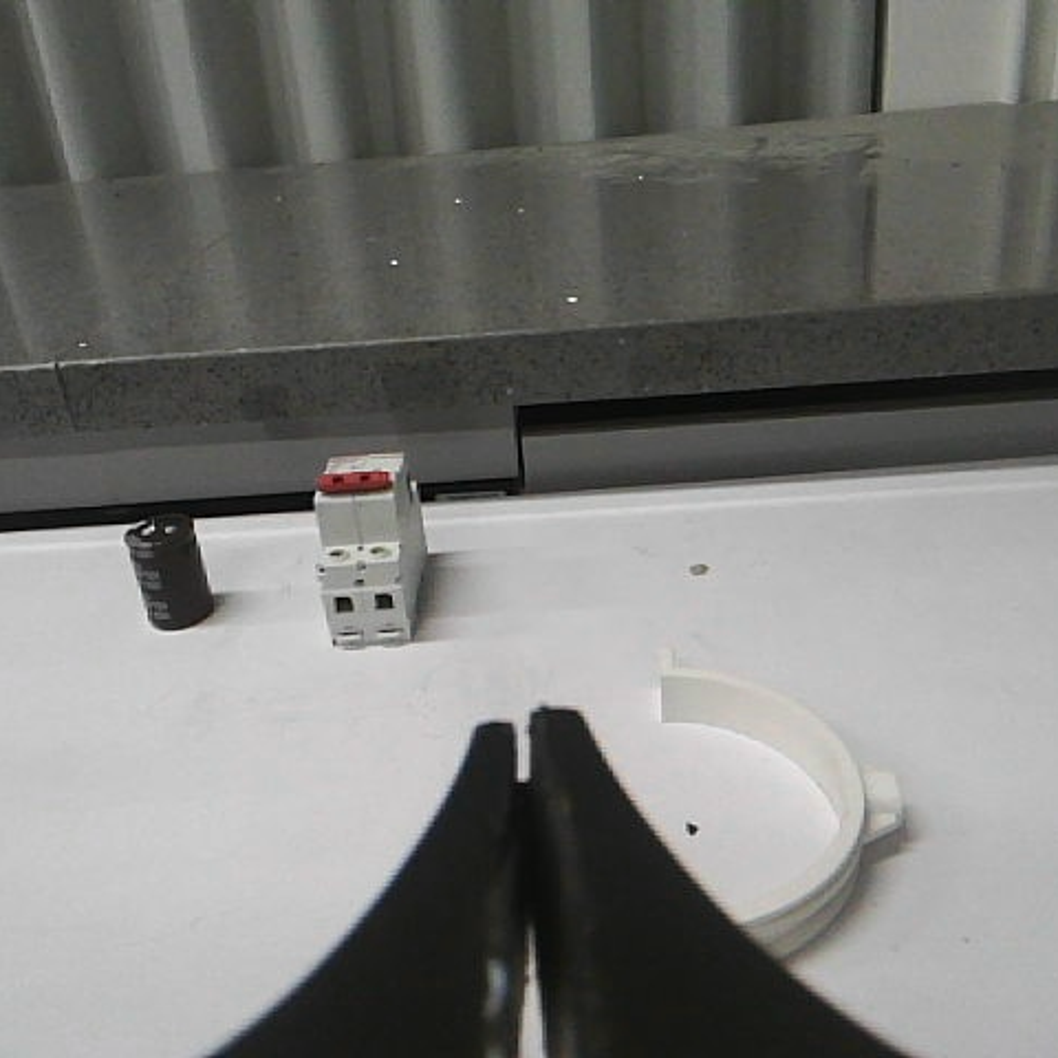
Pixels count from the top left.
- Which thirds line could the breaker seen at (364,501) reach without crossing the centre of the frame: right or left?
- left
- Which direction, left or right as seen in the image, should the cylinder seen at (164,552) be nudged to get it closer to the breaker seen at (364,501)?
- right
